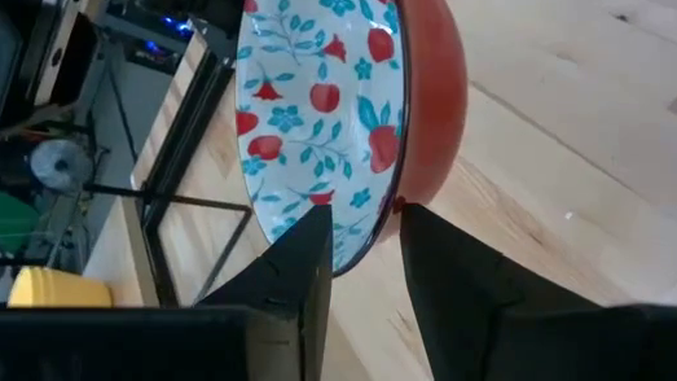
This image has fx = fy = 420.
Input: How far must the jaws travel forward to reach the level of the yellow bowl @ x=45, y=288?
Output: Roughly 15.7 centimetres ahead of the tips.
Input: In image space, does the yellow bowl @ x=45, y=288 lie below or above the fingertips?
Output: In the image, the yellow bowl @ x=45, y=288 is below the fingertips.
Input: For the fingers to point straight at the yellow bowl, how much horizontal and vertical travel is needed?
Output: Roughly 22.2 centimetres left and 14.4 centimetres down.
